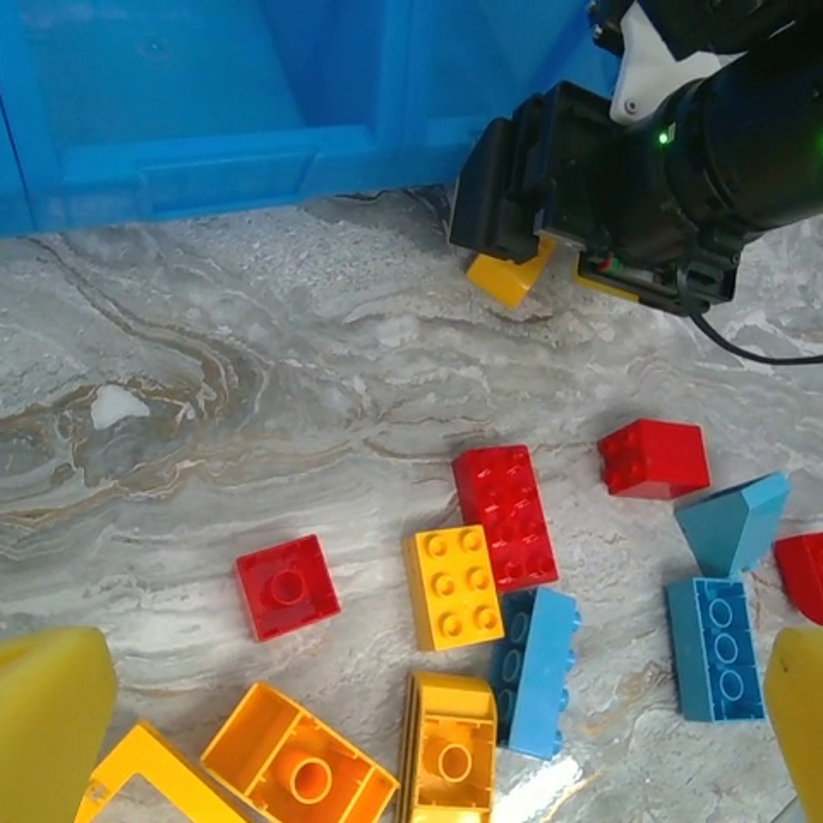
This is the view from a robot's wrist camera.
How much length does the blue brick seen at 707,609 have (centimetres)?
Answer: 6.3 centimetres
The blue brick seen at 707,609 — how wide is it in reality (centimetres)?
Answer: 3.8 centimetres
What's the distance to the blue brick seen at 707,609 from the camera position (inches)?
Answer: 12.5 inches
